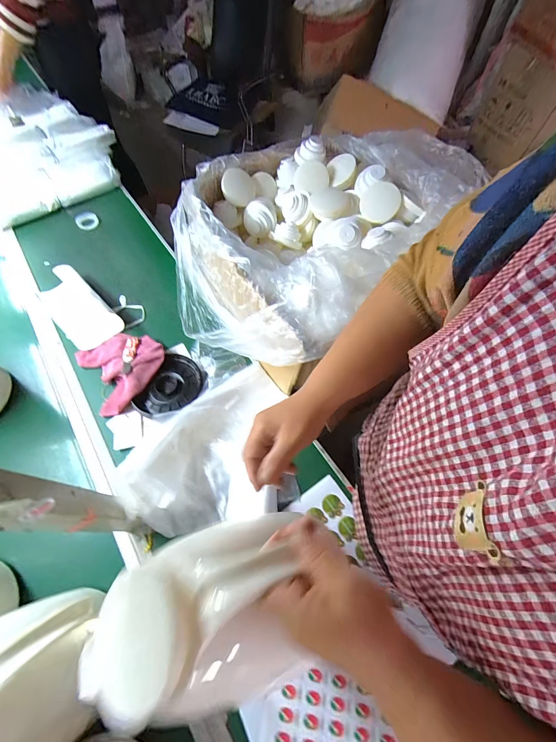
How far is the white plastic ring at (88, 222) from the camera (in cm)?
88.0
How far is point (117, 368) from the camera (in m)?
0.610
